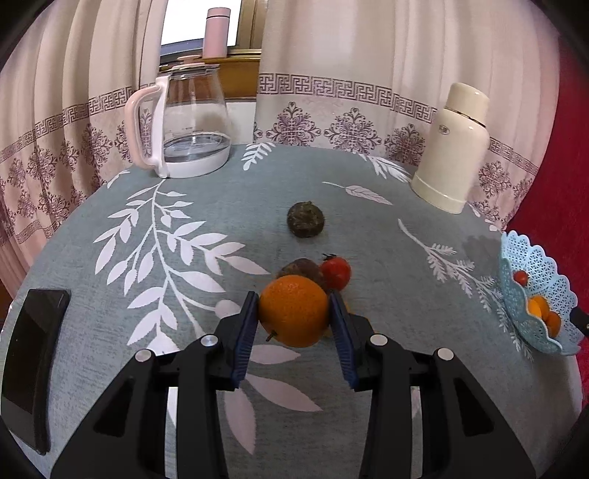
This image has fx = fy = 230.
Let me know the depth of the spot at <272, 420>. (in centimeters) 10.5 cm
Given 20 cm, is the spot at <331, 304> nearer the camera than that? yes
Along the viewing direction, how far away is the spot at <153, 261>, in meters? 0.190 m
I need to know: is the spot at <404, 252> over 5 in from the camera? yes
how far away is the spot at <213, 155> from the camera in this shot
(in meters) 0.340 m
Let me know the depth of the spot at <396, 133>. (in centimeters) 54.1 cm
